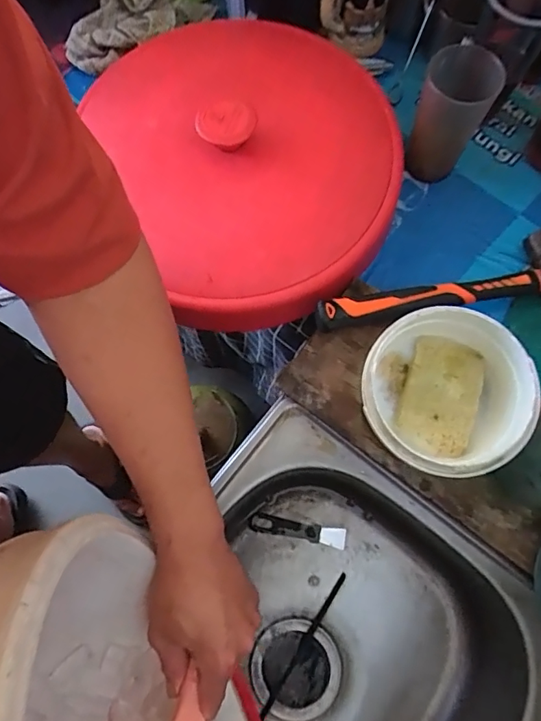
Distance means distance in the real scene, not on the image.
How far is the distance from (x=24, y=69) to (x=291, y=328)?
1.439ft

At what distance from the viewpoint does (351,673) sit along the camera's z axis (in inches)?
23.08

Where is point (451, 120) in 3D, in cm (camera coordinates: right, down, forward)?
(18.4, -24.4, 49.9)

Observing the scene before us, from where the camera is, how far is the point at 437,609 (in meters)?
0.600

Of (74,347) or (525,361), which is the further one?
(525,361)

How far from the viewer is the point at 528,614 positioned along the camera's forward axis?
0.480 meters

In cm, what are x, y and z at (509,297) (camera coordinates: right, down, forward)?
(25.9, -6.8, 53.1)

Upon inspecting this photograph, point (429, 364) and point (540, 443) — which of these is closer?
point (540, 443)

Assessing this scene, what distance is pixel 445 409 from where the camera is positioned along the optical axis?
430 millimetres

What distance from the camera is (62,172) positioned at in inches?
10.56

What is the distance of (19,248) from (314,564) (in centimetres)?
51.9

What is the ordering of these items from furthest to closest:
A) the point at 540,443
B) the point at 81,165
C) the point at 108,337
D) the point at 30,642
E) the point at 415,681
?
the point at 415,681 > the point at 540,443 > the point at 108,337 > the point at 81,165 > the point at 30,642

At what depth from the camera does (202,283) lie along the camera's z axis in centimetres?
52.0

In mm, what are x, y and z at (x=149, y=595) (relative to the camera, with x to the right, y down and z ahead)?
(-95, 185, 386)

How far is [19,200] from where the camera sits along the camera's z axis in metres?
0.252

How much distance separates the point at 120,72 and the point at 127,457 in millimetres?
543

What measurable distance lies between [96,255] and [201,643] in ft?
0.935

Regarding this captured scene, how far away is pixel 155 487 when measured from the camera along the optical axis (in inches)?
14.46

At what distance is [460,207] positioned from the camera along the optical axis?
0.593 metres

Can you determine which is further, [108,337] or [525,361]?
[525,361]

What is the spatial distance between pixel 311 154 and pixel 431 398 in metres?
0.319

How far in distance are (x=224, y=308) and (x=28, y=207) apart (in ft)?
0.842

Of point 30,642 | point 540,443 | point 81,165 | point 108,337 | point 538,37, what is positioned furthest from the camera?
point 538,37
